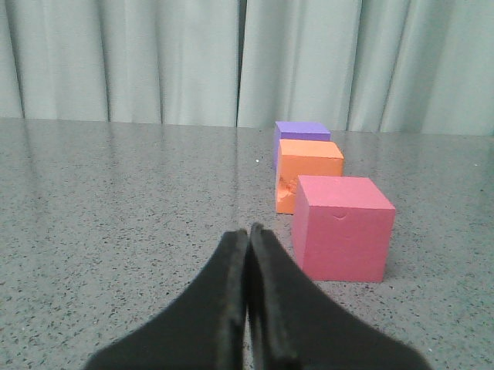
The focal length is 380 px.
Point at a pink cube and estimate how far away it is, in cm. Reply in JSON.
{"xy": [343, 217], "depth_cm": 26.0}
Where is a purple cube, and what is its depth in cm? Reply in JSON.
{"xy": [285, 129], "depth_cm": 46.9}
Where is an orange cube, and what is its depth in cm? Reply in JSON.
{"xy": [301, 157], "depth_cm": 35.8}
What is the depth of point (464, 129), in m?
0.748
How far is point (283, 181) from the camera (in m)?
0.368
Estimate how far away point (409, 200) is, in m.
0.426
